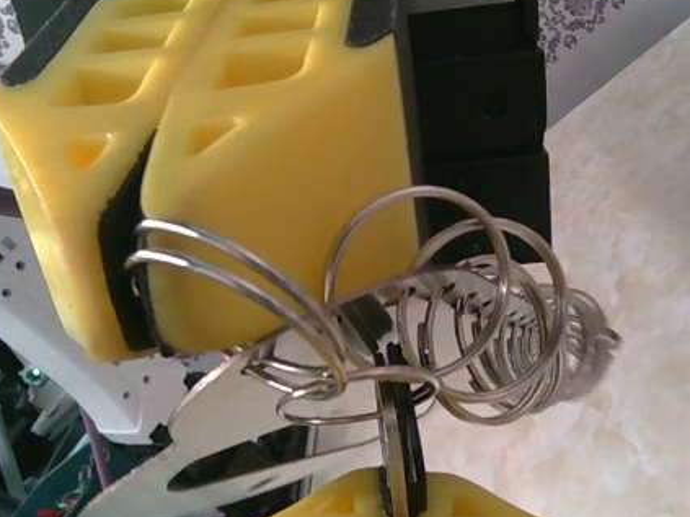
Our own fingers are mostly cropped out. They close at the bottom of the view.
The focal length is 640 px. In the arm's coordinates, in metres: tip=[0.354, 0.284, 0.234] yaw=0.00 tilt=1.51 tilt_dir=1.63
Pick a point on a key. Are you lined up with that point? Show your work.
Key: at (400, 442)
Going straight down, the gripper lands at: (407, 511)
Gap right in the picture: about 0.011 m
Gap up in the picture: about -0.003 m
Picture right, in the arm's axes = (cos(yaw), sin(yaw)) = (cos(0.00), sin(0.00)) = (1.000, 0.000)
Picture up, in the arm's axes = (-sin(yaw), cos(yaw)) = (0.000, 1.000)
Move = gap right * picture right + gap up * picture up = 0.011 * (1.000, 0.000) + (-0.003) * (0.000, 1.000) = (0.011, -0.003) m
New position = tip + move = (0.354, 0.284) + (0.011, -0.003) = (0.365, 0.281) m
Distance to move = sqrt(0.011^2 + (-0.003)^2) = 0.011 m
Lined up (within 0.02 m)? 0.011 < 0.02, so yes
